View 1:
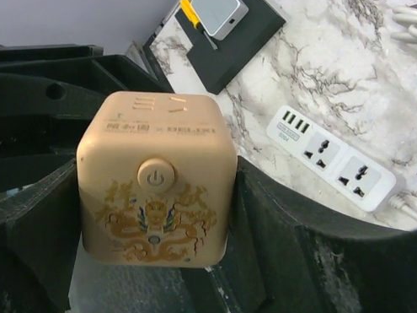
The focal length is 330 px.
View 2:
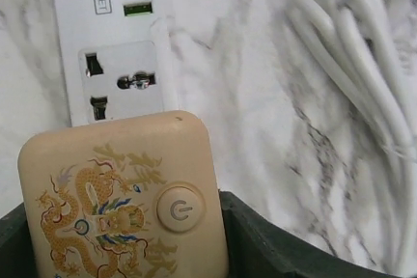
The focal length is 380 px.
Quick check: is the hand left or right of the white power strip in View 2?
right
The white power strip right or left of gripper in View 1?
right
